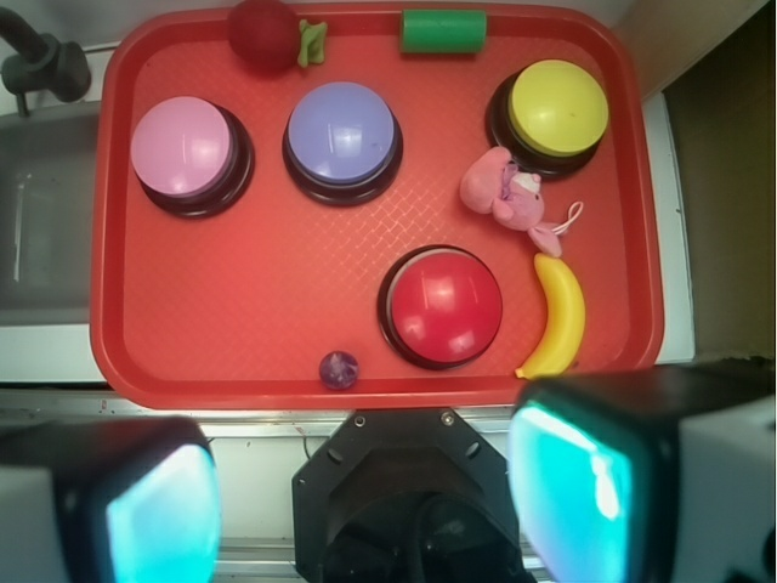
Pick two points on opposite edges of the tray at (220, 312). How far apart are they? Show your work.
True span ≈ 41.3 cm
Edge pixels: (95, 210), (652, 201)
Apparent span = sqrt((652 - 95)^2 + (210 - 201)^2) = 557 px
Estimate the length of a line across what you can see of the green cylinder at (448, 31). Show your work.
True span ≈ 6.1 cm
Edge pixels: (402, 31), (486, 31)
Apparent span = 486 - 402 = 84 px
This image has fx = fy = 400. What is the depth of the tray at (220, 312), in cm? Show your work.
Distance from the camera = focal length * true span / apparent span = 400 * 41.3 / 557 = 29.7 cm
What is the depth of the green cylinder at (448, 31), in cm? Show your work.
Distance from the camera = focal length * true span / apparent span = 400 * 6.1 / 84 = 29.0 cm
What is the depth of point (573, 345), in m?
0.281
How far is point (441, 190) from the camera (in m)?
0.299
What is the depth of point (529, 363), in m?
0.286
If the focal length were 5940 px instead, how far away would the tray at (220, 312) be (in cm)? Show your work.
Distance from the camera = focal length * true span / apparent span = 5940 * 41.3 / 557 = 440.4 cm
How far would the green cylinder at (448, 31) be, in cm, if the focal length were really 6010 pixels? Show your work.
Distance from the camera = focal length * true span / apparent span = 6010 * 6.1 / 84 = 436.4 cm
